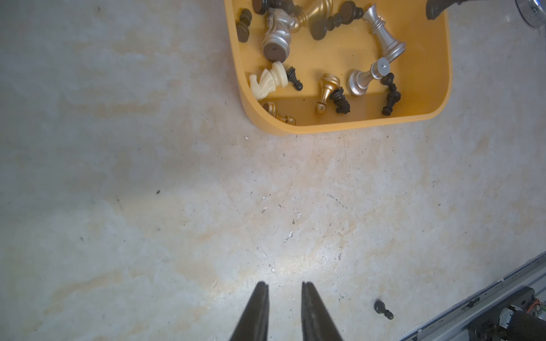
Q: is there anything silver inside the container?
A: yes, there is
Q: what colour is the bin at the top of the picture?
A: it's a yellow-orange colour.
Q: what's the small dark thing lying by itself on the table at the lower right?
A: a chess pawn
Q: fingertips to the lone black pawn at 383,309 under 39 centimetres? (yes/no)
A: Yes
